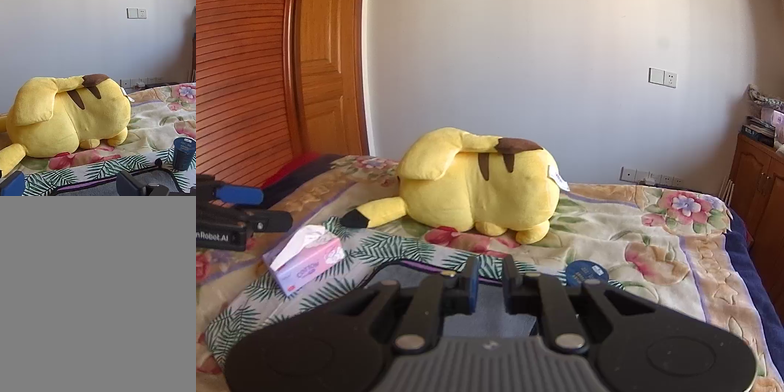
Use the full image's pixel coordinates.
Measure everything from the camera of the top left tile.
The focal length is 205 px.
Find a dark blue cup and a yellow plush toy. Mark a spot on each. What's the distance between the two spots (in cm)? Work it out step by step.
Dark blue cup: at (184, 154), depth ≈ 42.9 cm
Yellow plush toy: at (70, 115), depth ≈ 57.4 cm
Offset in the image plane ≈ 28.6 cm
Depth offset = 57.4 - 42.9 = 14.5 cm
Distance = sqrt(offset in the image plane^2 + depth offset^2) = sqrt(28.6^2 + 14.5^2) = 32.1 cm
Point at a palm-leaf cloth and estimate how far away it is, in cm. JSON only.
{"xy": [43, 184], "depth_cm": 47.2}
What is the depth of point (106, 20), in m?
1.36
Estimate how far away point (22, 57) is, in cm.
142.3
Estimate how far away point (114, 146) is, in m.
0.63
